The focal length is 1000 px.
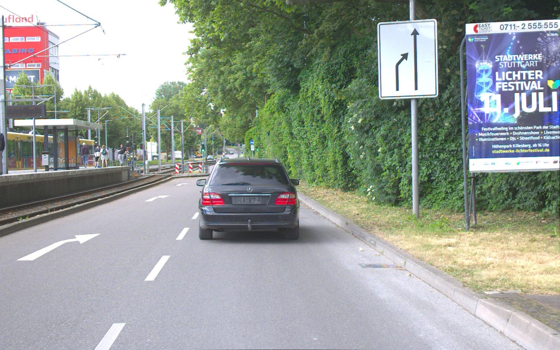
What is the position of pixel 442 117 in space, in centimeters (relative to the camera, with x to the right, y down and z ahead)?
(383, -125, 2335)

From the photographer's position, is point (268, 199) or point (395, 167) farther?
point (395, 167)

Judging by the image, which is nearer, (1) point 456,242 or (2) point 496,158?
(1) point 456,242

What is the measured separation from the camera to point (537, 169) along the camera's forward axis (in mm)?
17685

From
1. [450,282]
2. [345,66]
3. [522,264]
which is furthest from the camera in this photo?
[345,66]

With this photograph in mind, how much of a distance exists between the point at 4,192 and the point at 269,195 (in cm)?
2032

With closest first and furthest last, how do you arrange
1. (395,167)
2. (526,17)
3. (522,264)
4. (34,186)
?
(522,264) < (526,17) < (395,167) < (34,186)

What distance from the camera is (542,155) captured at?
58.1 feet

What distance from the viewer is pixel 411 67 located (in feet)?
68.8

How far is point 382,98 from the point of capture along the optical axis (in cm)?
2368

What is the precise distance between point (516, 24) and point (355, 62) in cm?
1284

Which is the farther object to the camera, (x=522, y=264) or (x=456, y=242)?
(x=456, y=242)

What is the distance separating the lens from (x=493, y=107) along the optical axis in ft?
58.4

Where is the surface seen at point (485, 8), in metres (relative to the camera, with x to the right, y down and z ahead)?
(4.25, -3.30, 20.44)

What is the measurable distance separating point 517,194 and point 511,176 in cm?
92

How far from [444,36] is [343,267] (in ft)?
28.3

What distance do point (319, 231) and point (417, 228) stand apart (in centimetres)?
259

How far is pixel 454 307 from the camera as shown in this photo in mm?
9933

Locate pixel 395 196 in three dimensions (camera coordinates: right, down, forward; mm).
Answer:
(2912, 618, 24798)

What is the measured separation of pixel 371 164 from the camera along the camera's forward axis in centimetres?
2667

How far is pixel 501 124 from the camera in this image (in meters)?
17.8

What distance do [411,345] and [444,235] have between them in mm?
8754

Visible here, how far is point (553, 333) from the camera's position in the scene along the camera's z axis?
757 cm
